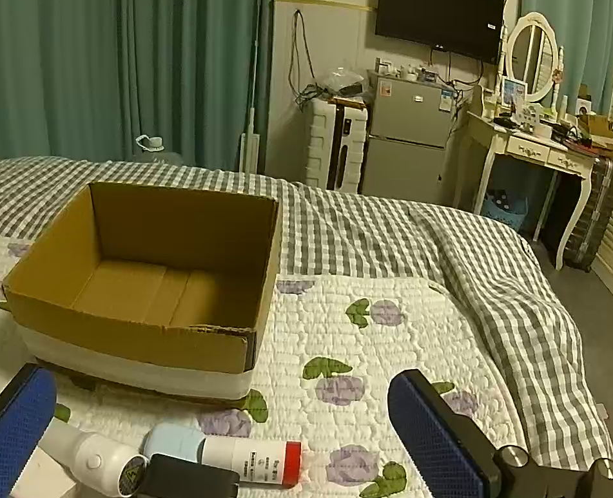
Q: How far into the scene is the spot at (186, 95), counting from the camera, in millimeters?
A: 2181 mm
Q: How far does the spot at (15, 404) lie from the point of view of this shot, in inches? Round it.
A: 3 in
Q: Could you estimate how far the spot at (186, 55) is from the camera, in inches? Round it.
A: 81 in
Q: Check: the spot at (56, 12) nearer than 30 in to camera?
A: no
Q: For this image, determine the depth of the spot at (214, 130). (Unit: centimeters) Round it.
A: 229 cm
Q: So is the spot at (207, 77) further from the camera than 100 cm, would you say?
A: yes
